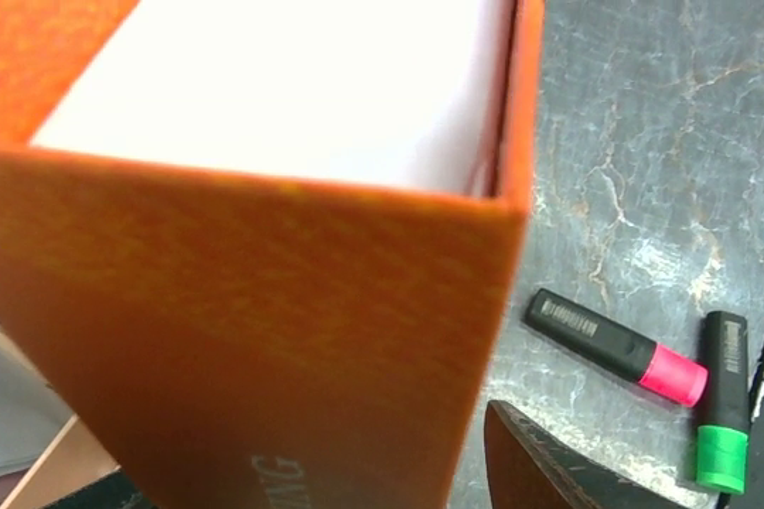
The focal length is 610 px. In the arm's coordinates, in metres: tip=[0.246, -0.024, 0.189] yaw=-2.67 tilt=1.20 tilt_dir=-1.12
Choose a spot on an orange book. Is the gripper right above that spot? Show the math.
Orange book: at (252, 311)
Going straight down, the gripper lands at: (365, 417)
Offset right in the image ≈ -0.012 m
Offset up in the image ≈ -0.012 m (measured in the arm's xy plane; from this camera angle, the point appears above the landing spot)
Image right, in the arm's axes = (cos(yaw), sin(yaw)) = (cos(-2.67), sin(-2.67)) = (-0.891, -0.454)
Image up, in the arm's axes = (-sin(yaw), cos(yaw)) = (0.454, -0.891)
Move = offset right × image right + offset up × image up = -0.012 × (-0.891, -0.454) + (-0.012) × (0.454, -0.891) = (0.005, 0.016) m
Goal = tip + move = (0.246, -0.024) + (0.005, 0.016) = (0.251, -0.008) m
Distance to move = √(0.005² + 0.016²) = 0.017 m
Lined up (within 0.02 m)? 0.017 < 0.02, so yes
